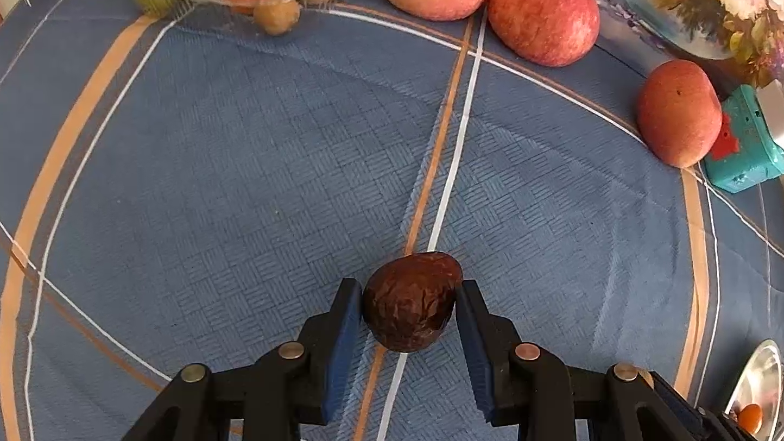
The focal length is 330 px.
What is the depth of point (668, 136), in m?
0.18
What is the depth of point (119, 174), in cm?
12.7
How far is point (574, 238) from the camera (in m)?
0.16
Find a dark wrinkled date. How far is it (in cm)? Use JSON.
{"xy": [409, 296], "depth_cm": 11.0}
